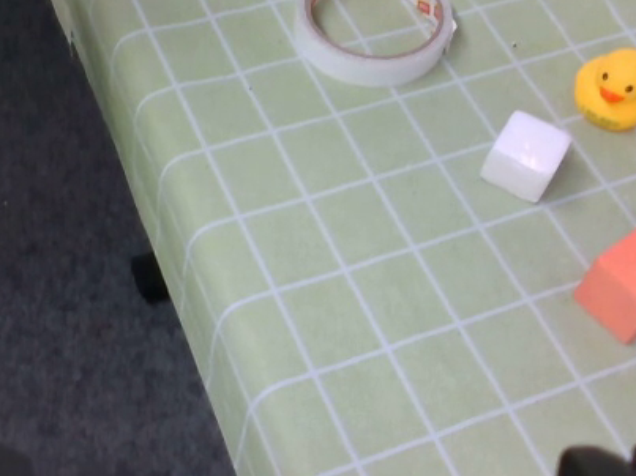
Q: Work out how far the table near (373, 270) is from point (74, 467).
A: roughly 0.724 m
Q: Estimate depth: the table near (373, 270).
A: Estimated at 0.503 m.
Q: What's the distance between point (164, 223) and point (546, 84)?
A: Around 0.242 m, point to point.
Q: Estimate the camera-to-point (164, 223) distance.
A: 0.551 m from the camera.
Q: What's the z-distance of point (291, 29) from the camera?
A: Maybe 0.588 m.
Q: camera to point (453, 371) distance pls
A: Close to 0.476 m.
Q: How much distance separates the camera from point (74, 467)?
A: It's 1.103 m away.
